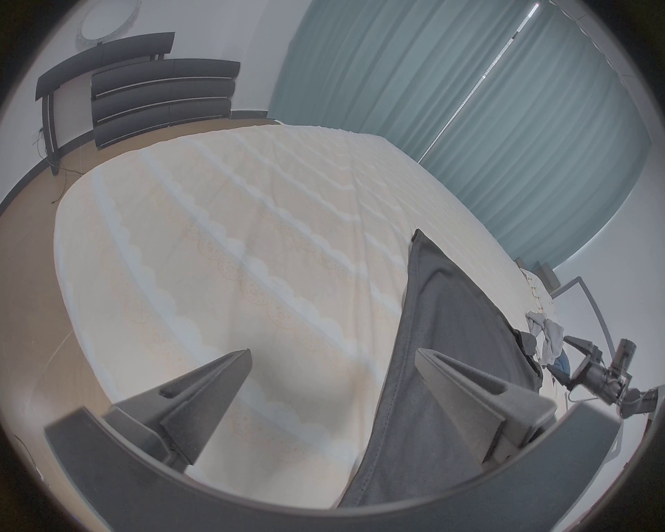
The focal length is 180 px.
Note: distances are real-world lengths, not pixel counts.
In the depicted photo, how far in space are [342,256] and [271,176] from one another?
16.3cm

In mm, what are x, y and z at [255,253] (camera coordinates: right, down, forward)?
(-71, -12, 160)

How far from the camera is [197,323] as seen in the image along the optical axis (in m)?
0.106

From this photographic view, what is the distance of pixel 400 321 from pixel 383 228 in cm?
15.6

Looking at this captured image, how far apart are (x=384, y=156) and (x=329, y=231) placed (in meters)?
0.607

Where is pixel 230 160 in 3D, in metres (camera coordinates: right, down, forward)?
(-0.151, -0.156, 0.220)

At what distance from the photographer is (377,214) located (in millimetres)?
303

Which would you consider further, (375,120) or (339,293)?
(375,120)

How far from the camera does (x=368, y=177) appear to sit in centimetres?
40.2

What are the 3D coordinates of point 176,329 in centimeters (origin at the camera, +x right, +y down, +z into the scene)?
(-10.8, 4.4, 9.7)

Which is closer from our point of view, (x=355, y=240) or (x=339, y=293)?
(x=339, y=293)

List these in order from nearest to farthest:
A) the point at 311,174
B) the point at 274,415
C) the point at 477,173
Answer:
the point at 274,415 → the point at 311,174 → the point at 477,173

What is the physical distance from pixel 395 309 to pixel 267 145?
35.1 centimetres

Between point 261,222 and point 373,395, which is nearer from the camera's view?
point 373,395

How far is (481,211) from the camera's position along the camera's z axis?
4.022 feet

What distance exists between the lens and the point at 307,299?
158 millimetres

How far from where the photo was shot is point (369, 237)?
0.253 m

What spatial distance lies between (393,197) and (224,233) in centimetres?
36.2

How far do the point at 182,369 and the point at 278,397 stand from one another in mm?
68

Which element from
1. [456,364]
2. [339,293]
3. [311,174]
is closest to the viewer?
[456,364]

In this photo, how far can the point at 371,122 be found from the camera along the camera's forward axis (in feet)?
4.078

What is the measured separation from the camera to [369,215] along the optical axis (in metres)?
0.288

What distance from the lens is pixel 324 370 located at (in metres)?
0.129
